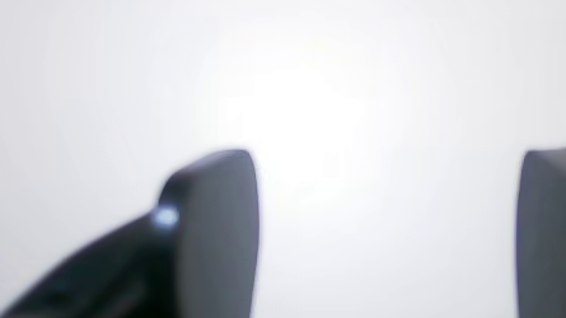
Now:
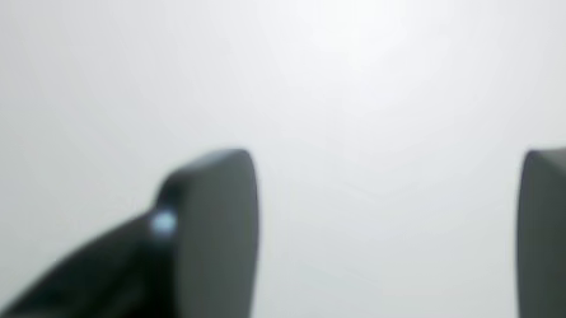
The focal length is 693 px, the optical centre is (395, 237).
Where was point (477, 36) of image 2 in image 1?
[313, 309]
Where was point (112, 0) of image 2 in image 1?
[2, 277]
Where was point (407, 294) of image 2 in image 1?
out of view
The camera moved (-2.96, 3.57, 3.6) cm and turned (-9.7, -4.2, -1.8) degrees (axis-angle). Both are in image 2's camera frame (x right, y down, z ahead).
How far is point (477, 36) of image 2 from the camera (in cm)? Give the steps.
In image 1: (313, 309)
Lens distortion: small
Corrected for the turn = (313, 309) rotated by (9.7, 4.2, 1.8) degrees = (364, 189)
Shift in y = 189 - 36 = 153 px
Pixels from centre = 189 - 237 = -48 px
Depth = (focal length × move down - pixels from centre × move ahead) / shift = (693 × 3.57 - (-48) × 3.6) / 153 = (2474.01 - (-172.8)) / 153 = 2646.81 / 153 = 17.3 cm
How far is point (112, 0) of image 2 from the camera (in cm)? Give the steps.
In image 1: (2, 277)
Lens distortion: small
Corrected for the turn = (2, 277) rotated by (9.7, 4.2, 1.8) degrees = (65, 149)
Shift in y = 149 - 0 = 149 px
Pixels from centre = 149 - 237 = -88 px
Depth = (focal length × move down - pixels from centre × move ahead) / shift = (693 × 3.57 - (-88) × 3.6) / 149 = (2474.01 - (-316.8)) / 149 = 2790.81 / 149 = 18.7 cm
